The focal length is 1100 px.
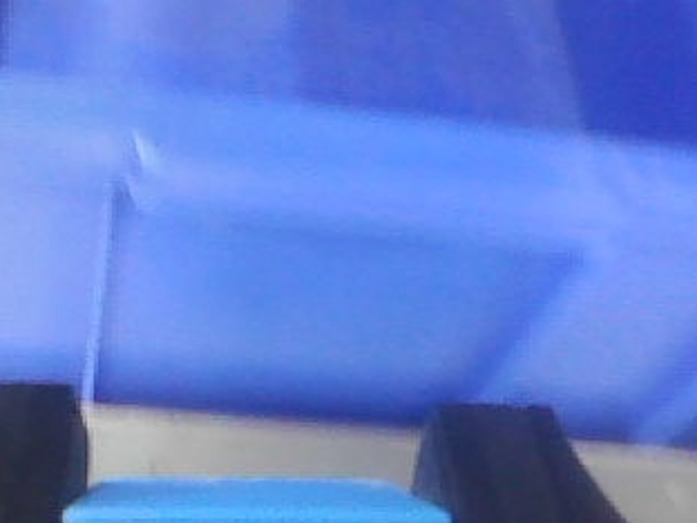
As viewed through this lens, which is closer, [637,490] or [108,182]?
[108,182]

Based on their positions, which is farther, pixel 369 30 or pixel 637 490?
pixel 369 30

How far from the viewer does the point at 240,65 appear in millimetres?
514

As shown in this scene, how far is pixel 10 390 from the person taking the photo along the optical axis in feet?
0.37

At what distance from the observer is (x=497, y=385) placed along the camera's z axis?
1.256ft

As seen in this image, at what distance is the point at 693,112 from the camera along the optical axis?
0.48 meters

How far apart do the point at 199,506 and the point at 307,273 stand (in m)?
0.22

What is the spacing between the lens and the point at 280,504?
0.10 meters

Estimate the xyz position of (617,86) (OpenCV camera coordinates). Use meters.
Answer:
(0.125, -0.083, 0.535)

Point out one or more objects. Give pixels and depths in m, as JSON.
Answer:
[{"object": "bin wall", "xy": [202, 287], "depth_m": 0.317}]

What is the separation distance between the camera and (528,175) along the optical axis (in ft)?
0.92

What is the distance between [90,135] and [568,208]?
0.12m

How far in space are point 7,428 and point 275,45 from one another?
1.435ft

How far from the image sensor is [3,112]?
0.804ft

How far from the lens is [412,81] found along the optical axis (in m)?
0.54

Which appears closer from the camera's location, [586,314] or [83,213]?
[83,213]

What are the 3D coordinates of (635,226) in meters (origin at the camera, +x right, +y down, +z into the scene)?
(0.072, -0.009, 0.289)

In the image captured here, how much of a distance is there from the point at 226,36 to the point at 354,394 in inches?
8.37
